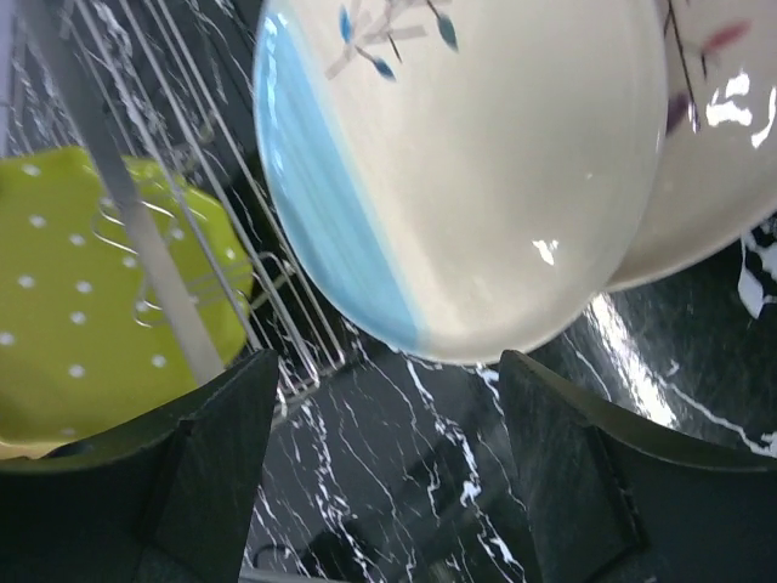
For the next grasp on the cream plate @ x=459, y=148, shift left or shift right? Right
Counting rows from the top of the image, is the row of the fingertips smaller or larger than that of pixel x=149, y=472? Smaller
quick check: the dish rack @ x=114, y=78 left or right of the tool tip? Left
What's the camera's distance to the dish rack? ~425 mm
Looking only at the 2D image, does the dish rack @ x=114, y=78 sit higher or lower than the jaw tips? Higher
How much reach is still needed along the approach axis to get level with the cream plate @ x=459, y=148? ~100 mm
